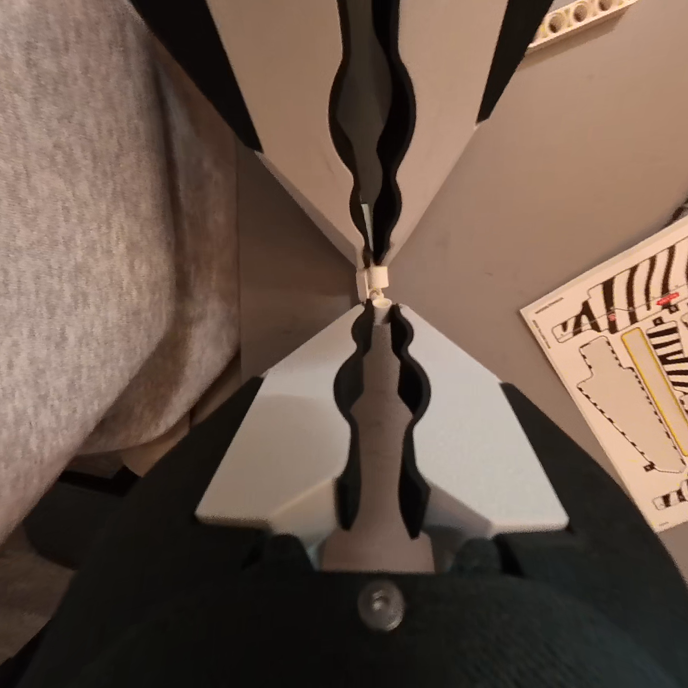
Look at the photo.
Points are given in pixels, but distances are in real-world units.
How much distance lies between the spot at pixel (394, 176) and the spot at pixel (494, 47), point to point?
Answer: 38 mm
Give me the direct distance from the spot at pixel (382, 194) to the spot at pixel (140, 679).
Answer: 126 mm
Give me the range from the camera to the spot at pixel (394, 176).
Answer: 110 mm
